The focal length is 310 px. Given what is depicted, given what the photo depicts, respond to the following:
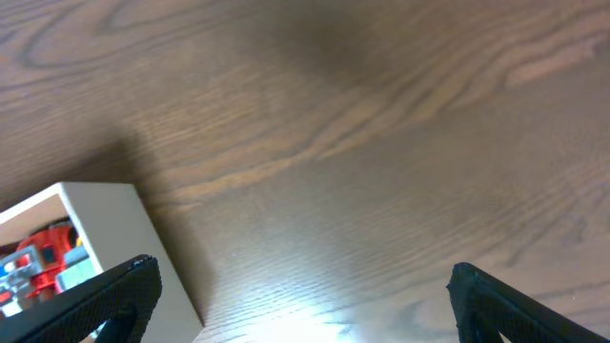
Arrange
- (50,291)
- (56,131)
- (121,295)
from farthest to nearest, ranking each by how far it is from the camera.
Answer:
(56,131)
(50,291)
(121,295)

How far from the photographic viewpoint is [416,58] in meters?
0.35

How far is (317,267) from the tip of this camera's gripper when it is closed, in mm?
255

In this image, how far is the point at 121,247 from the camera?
28.3 centimetres

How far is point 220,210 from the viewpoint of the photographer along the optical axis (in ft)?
1.15

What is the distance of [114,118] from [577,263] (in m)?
0.54

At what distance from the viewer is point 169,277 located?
33.3 cm

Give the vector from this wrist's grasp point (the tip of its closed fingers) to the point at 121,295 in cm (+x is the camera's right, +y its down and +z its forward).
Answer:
(-4.6, -0.2, -1.6)

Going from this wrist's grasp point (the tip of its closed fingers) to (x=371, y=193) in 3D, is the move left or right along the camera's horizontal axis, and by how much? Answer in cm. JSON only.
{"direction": "right", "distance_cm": 7.6}

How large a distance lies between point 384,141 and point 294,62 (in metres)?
0.14

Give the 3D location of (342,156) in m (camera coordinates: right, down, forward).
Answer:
(0.045, -0.015, 0.346)

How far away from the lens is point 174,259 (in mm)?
350

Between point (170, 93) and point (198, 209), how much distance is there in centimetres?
14.1

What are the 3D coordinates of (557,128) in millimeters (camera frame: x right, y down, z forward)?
(276, -46, 332)

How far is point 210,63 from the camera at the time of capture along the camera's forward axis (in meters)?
0.36

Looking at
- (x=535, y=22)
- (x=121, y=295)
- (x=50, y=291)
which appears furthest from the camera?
(x=535, y=22)

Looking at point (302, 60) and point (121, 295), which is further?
point (302, 60)

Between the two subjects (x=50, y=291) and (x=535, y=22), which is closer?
(x=50, y=291)

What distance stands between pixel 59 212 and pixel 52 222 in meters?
0.02

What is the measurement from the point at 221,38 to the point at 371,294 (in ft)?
1.11

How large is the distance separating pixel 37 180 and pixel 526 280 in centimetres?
56.7

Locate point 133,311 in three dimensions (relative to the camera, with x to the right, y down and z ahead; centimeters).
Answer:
(-4.6, 3.9, 8.4)

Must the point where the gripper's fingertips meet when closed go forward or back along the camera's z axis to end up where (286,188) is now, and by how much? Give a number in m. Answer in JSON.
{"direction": "forward", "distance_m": 0.253}

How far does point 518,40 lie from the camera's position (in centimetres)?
34.1

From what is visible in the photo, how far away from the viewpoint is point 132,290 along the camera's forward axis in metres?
0.08

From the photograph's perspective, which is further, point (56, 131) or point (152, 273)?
point (56, 131)

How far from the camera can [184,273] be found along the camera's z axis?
1.144 ft
